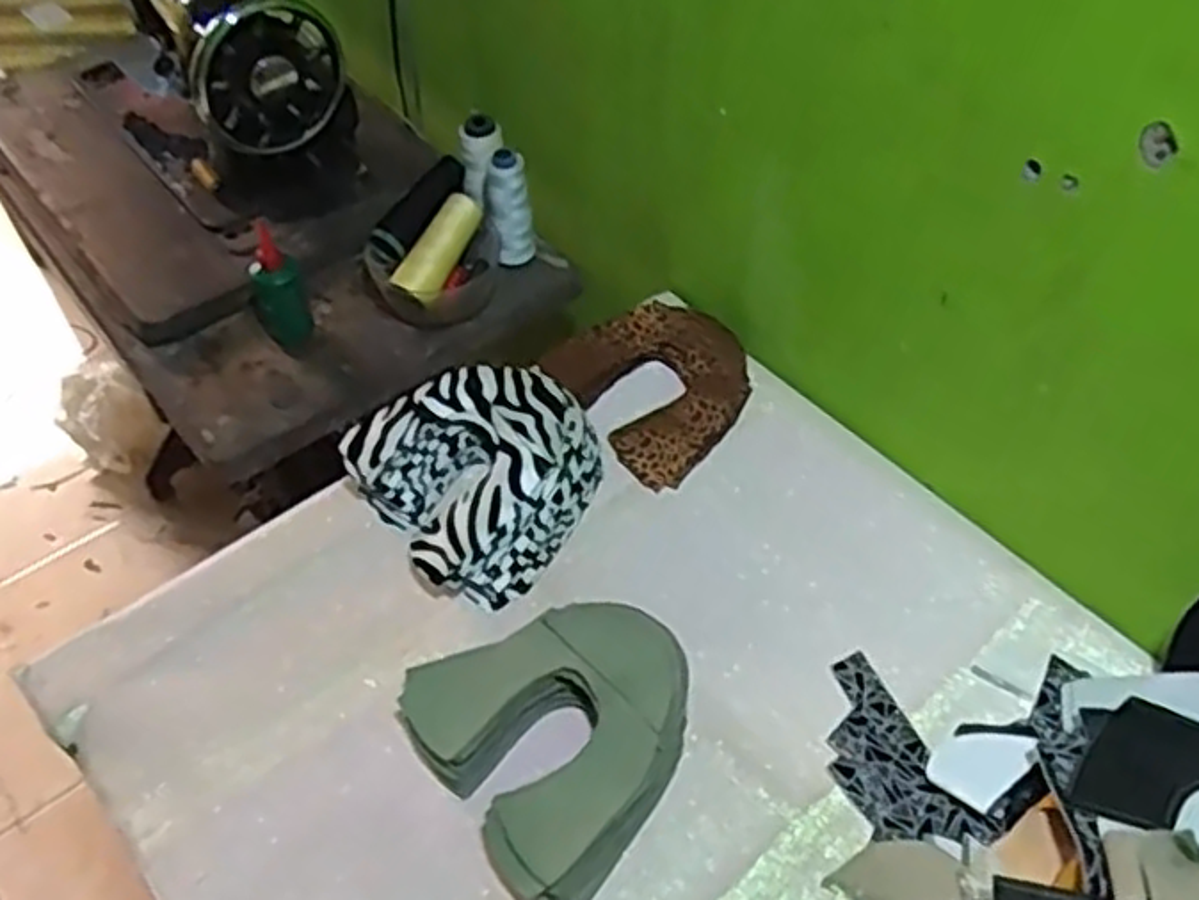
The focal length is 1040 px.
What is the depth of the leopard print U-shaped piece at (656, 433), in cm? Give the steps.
Edges: (558, 345), (677, 488)
Real size ≈ 15.9 cm
Apparent size = √((677 − 558)² + (488 − 345)²) = 186 px
Depth = focal length × real size ÷ apparent size = 1040 × 15.9 ÷ 186 = 88.9 cm
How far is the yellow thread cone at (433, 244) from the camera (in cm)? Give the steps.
Edges: (476, 202), (408, 294)
Real size ≈ 10.5 cm
Apparent size = √((476 − 408)² + (294 − 202)²) = 114 px
Depth = focal length × real size ÷ apparent size = 1040 × 10.5 ÷ 114 = 95.8 cm
